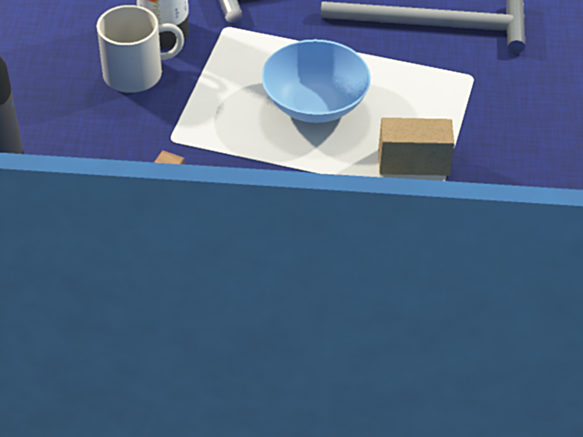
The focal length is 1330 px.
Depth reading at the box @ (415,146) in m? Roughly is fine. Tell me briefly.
Around 1.8 metres.
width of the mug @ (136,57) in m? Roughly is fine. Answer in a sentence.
It's about 0.1 metres across.
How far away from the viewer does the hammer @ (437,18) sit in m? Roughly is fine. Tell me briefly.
Close to 2.0 metres.
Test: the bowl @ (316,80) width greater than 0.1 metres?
Yes
